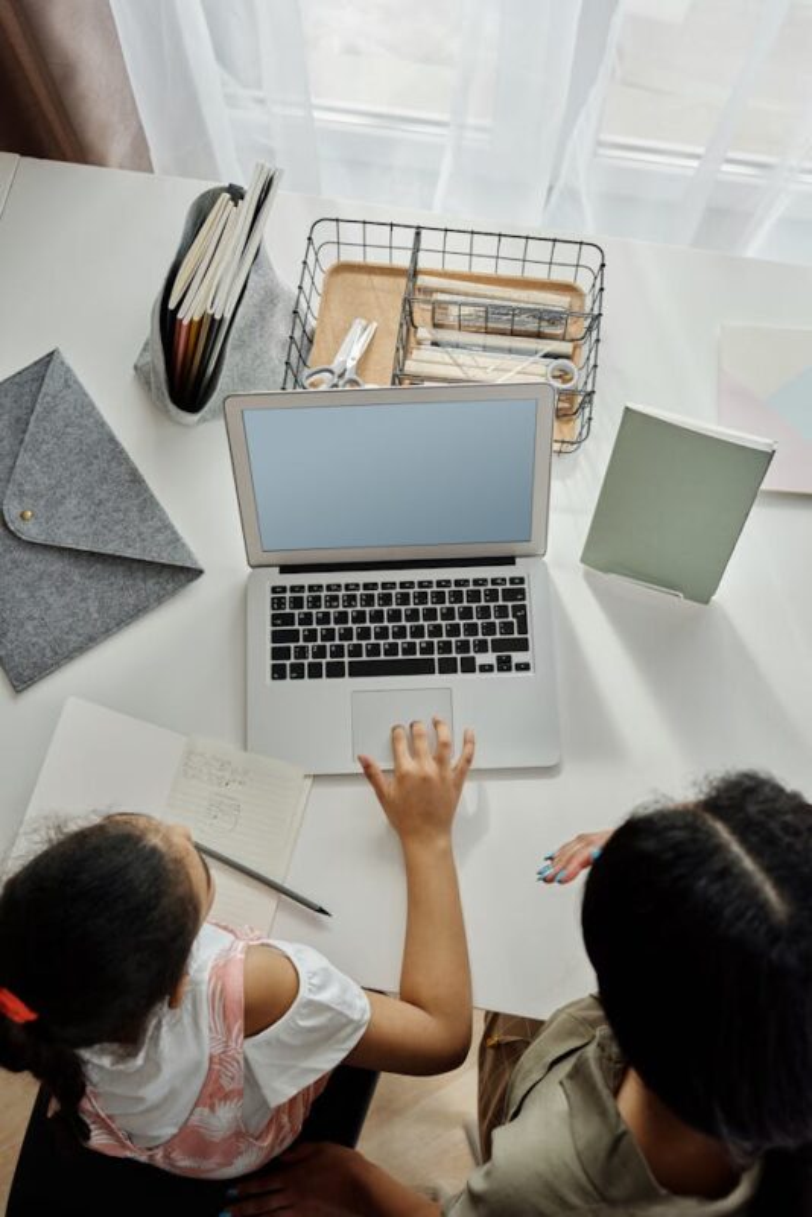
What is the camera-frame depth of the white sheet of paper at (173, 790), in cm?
92.9
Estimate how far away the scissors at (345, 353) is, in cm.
106.0
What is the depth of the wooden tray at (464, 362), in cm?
112.0
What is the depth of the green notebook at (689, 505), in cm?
91.2
